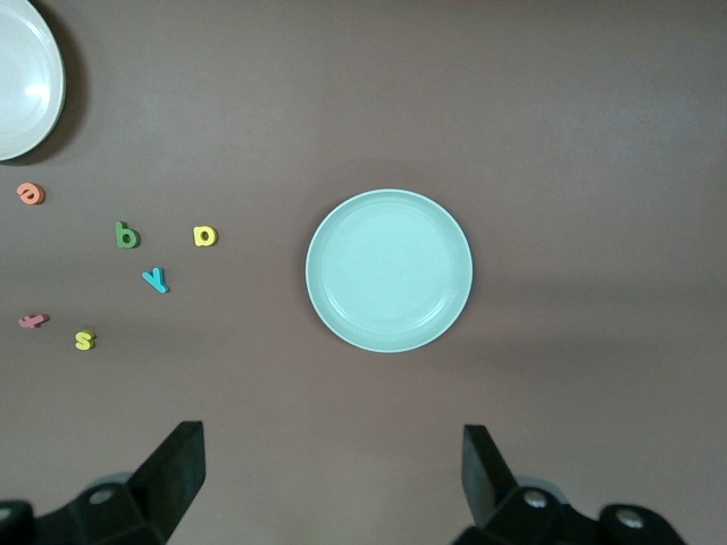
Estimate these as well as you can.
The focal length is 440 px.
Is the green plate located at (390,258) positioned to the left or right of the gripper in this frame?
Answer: Should be right.
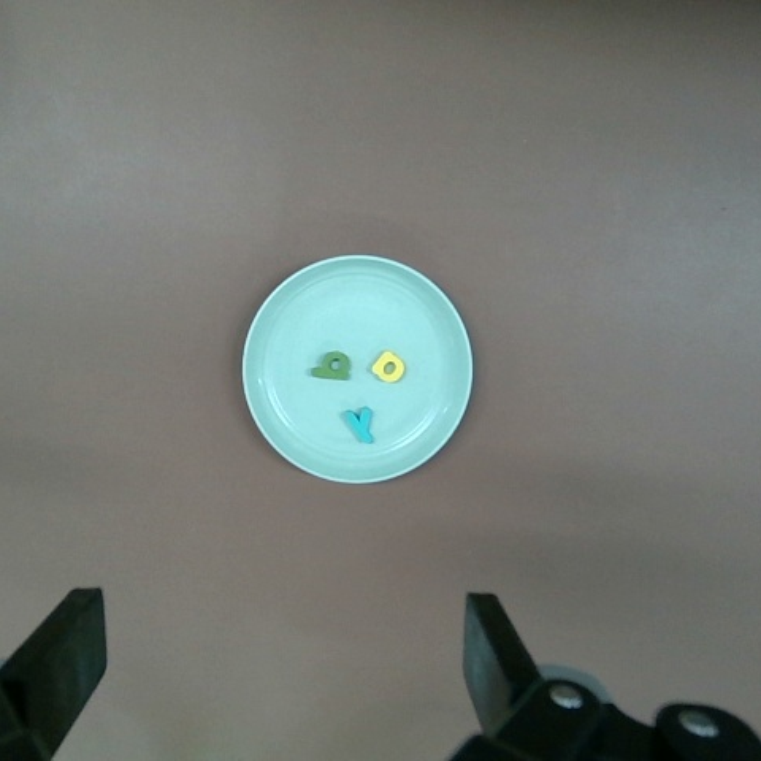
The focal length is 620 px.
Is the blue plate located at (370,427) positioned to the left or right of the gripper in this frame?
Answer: Should be right.
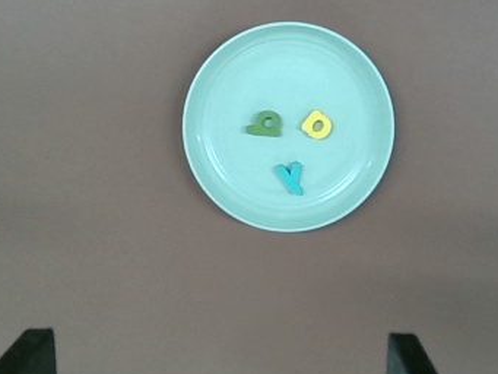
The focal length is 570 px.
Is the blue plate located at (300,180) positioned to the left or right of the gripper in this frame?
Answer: Should be right.
